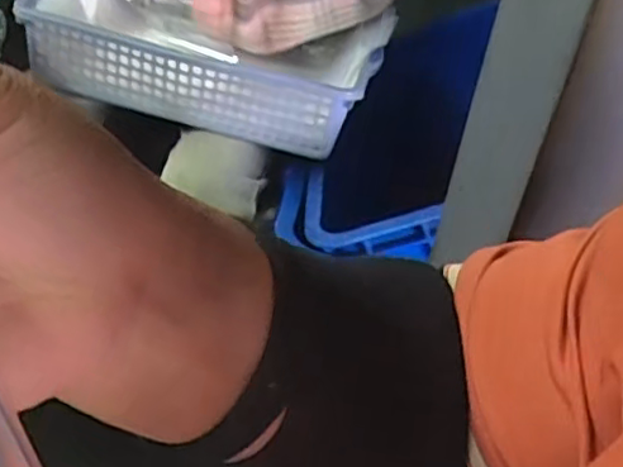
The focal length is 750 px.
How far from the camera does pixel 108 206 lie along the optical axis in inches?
6.30

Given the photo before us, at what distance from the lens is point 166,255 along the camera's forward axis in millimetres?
179

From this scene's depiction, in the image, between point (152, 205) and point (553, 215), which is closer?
point (152, 205)

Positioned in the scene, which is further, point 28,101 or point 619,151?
point 619,151

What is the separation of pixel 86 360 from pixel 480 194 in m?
0.331

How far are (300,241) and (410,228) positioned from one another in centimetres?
11.0

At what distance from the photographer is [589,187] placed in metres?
0.391

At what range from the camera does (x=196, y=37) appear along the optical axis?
84.5cm

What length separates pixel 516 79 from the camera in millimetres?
414

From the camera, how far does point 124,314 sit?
0.174m

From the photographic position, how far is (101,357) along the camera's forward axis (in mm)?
172

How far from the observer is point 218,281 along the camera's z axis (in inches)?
7.66

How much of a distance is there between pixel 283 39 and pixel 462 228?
424mm

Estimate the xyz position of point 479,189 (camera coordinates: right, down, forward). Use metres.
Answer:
(0.101, -0.027, 0.456)

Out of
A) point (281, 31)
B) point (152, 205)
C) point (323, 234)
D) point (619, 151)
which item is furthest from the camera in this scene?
point (281, 31)

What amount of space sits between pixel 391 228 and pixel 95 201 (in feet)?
1.735

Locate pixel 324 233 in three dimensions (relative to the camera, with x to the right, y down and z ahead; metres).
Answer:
(0.012, 0.000, 0.700)

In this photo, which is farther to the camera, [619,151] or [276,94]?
[276,94]

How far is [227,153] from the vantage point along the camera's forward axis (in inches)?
30.06

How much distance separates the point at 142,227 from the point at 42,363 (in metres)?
0.037

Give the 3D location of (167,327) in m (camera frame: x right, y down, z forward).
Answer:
(-0.036, 0.023, 0.187)

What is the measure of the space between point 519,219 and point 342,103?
1.156 feet

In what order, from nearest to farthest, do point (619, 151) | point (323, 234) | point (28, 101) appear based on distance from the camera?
point (28, 101), point (619, 151), point (323, 234)
